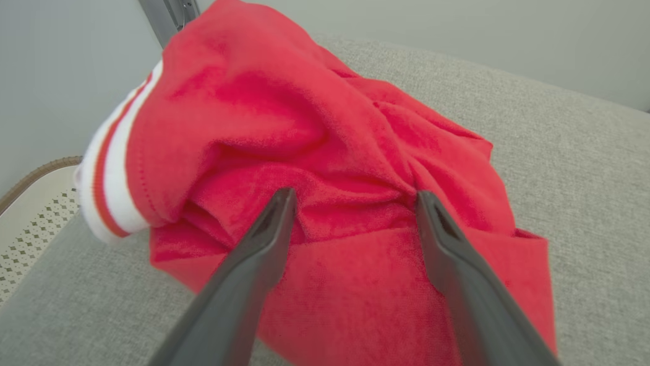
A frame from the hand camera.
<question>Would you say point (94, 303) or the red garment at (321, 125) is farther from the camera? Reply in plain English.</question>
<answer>In terms of distance to the camera, between point (94, 303) and the red garment at (321, 125) the larger belongs to point (94, 303).</answer>
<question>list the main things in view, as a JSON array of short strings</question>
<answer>["red garment with white striped band", "grey fabric surface", "two gripper fingers", "beige perforated object", "grey metal piece"]</answer>
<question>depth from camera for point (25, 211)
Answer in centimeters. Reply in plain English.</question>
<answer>Point (25, 211) is at a depth of 41.2 cm.</answer>
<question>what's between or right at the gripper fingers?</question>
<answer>red fabric with a striped band</answer>
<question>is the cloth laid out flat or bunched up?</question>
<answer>bunched up and wrinkled</answer>
